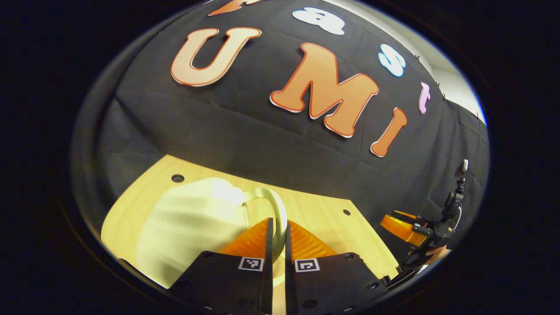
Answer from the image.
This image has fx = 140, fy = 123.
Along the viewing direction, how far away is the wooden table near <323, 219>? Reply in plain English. About 0.580 metres from the camera.
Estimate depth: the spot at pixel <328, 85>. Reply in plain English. I'd estimate 0.407 metres.
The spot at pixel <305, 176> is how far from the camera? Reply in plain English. About 0.657 metres from the camera.
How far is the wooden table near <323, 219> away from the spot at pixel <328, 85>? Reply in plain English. I get 0.640 metres.
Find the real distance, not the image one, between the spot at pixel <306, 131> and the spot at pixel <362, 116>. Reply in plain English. They're about 0.262 metres apart.
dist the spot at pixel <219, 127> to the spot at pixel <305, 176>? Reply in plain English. 0.450 metres or so.
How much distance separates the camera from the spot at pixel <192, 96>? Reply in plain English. Close to 0.383 metres.
